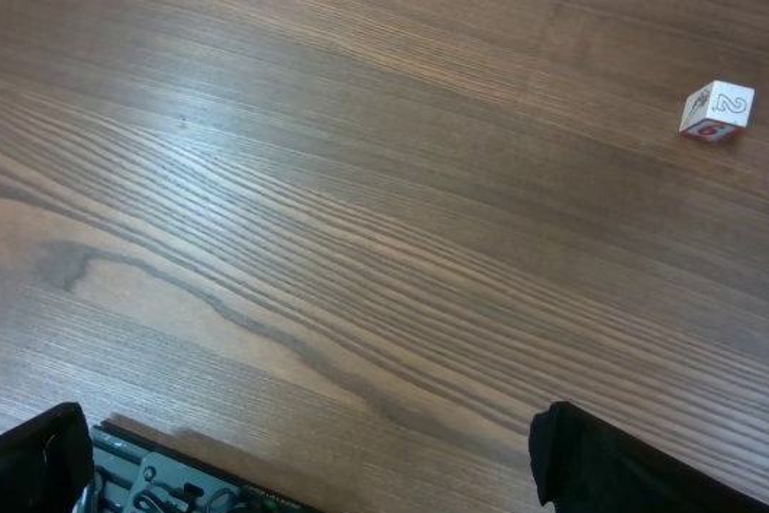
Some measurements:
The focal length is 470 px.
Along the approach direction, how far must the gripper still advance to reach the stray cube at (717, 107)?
29 centimeters

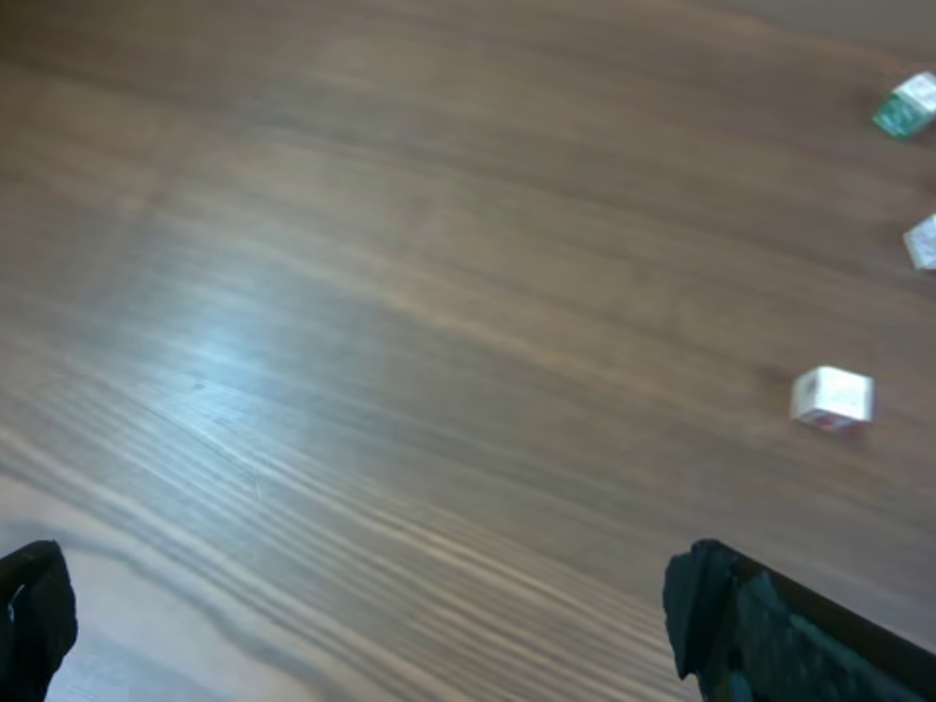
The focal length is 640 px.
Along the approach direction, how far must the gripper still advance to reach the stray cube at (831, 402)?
27 centimeters

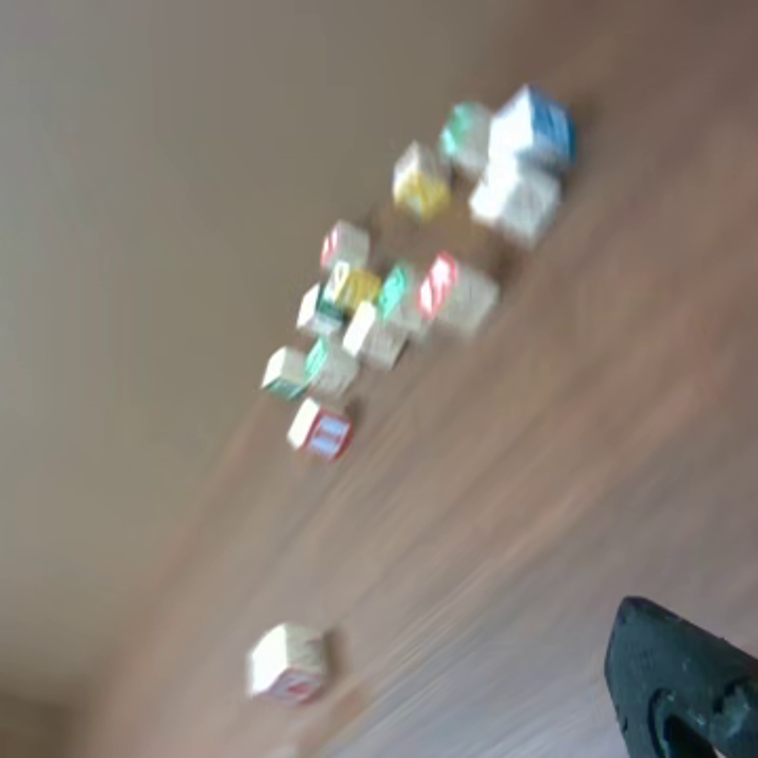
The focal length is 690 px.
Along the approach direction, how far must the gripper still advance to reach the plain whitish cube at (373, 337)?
35 centimeters

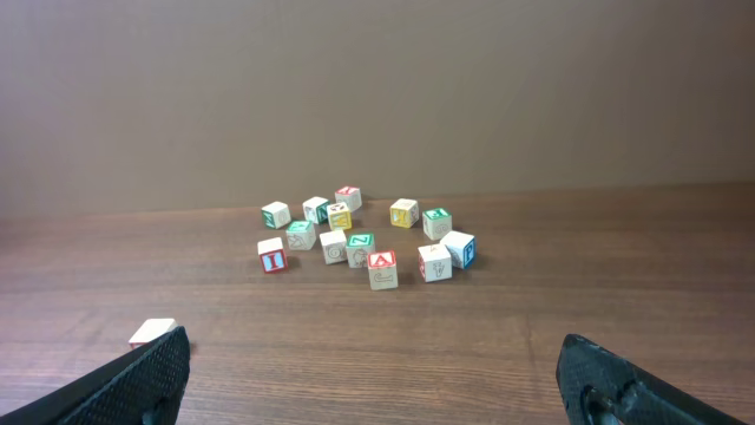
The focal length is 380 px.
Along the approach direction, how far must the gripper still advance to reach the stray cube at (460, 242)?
31 centimeters

